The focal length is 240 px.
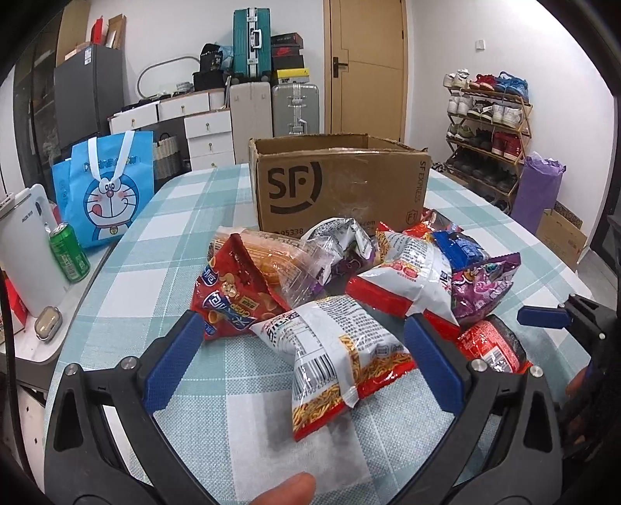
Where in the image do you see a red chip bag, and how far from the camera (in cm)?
(233, 295), 15.4 cm

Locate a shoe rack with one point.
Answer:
(489, 127)

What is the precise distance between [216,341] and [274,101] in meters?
1.772

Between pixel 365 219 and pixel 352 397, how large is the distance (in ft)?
0.653

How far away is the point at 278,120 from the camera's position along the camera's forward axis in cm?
161.6

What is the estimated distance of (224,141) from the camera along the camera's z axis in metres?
1.620

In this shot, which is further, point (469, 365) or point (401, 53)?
point (401, 53)

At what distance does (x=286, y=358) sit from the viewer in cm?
12.8

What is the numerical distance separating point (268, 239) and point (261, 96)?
169.7 centimetres

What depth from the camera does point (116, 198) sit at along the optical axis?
424mm

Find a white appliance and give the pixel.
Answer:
(27, 252)

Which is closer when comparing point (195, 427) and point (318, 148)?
point (195, 427)

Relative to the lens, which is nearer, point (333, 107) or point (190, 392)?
point (190, 392)

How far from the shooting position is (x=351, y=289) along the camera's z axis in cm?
16.4

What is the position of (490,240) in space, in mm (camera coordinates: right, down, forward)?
(283, -4, 280)

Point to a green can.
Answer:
(69, 252)

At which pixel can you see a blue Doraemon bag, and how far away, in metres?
(105, 190), 0.397 metres

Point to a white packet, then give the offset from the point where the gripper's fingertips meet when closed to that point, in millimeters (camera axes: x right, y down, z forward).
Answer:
(408,267), offset (71, -18, 20)

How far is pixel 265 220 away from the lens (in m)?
0.240

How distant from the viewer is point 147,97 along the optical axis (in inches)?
58.89

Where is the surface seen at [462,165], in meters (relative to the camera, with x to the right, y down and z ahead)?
(1.241, -0.605, 1.496)

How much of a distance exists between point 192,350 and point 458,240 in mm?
252

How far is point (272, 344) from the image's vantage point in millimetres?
141
